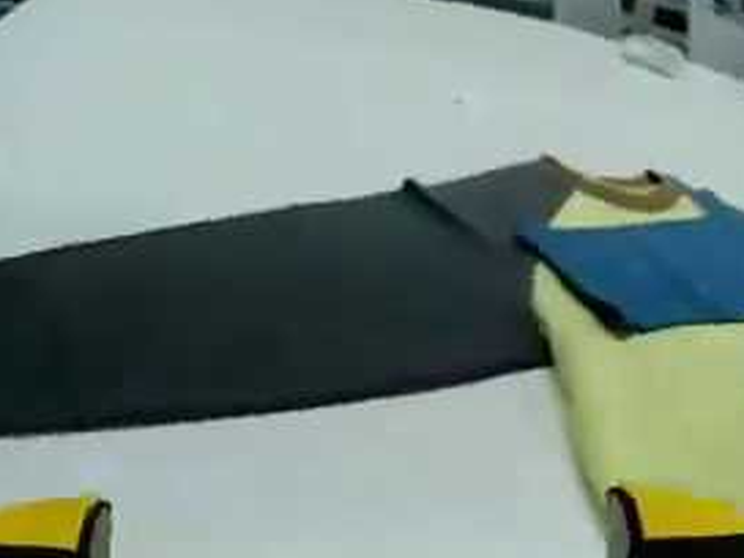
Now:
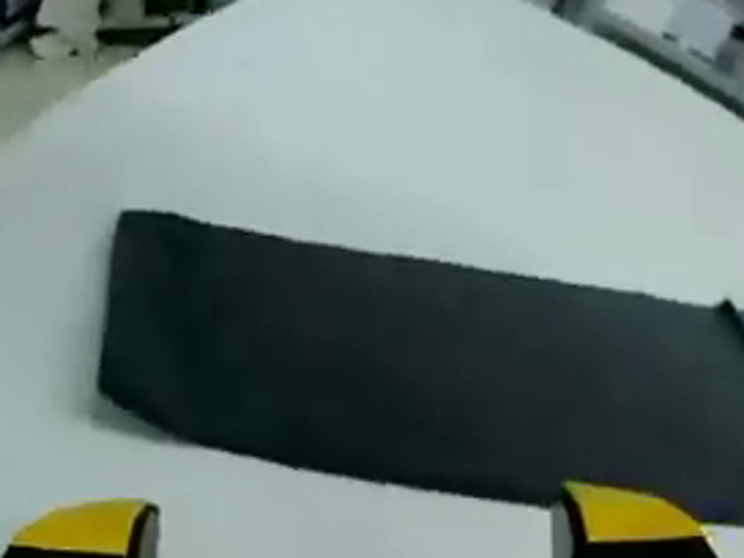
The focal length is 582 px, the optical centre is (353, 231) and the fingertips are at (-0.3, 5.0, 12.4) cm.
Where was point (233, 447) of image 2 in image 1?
out of view
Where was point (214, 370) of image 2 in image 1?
out of view
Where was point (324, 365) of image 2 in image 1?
out of view
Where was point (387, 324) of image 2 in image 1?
[32, 308]
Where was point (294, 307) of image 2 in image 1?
out of view
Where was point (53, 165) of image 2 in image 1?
out of view
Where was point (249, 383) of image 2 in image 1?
out of view
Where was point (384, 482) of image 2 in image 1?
[59, 432]
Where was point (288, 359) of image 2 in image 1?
out of view
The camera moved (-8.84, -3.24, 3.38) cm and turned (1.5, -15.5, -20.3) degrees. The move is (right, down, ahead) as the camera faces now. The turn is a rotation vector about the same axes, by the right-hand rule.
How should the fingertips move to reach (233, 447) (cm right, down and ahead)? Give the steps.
Match in image 1: out of view, so can't triangulate
Depth: about 14.5 cm
Right of the camera: about -3.2 cm
Down from the camera: about 5.7 cm
Offset = (right, down, depth) - fingertips = (-3.2, 5.7, 14.5) - (-0.3, 5.0, 12.4) = (-2.9, 0.7, 2.1) cm
If I closed now, would that point be between the fingertips? no
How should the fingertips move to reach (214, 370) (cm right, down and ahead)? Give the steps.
Match in image 1: out of view, so can't triangulate
Depth: about 16.2 cm
Right of the camera: about -4.0 cm
Down from the camera: about 4.0 cm
Offset = (right, down, depth) - fingertips = (-4.0, 4.0, 16.2) - (-0.3, 5.0, 12.4) = (-3.7, -1.0, 3.8) cm
If I closed now, would that point be between the fingertips? no
